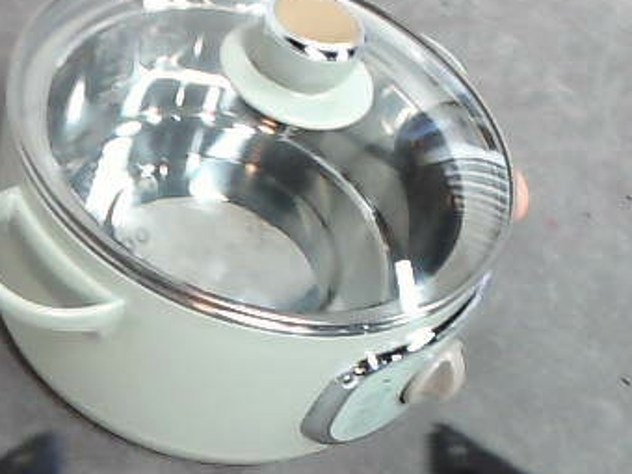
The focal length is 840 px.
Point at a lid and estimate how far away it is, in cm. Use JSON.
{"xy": [294, 199], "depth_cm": 51.3}
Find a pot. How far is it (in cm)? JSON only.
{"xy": [237, 237], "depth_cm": 51.0}
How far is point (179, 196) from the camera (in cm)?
51.0
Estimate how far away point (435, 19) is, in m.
0.757
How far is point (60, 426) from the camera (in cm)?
42.3
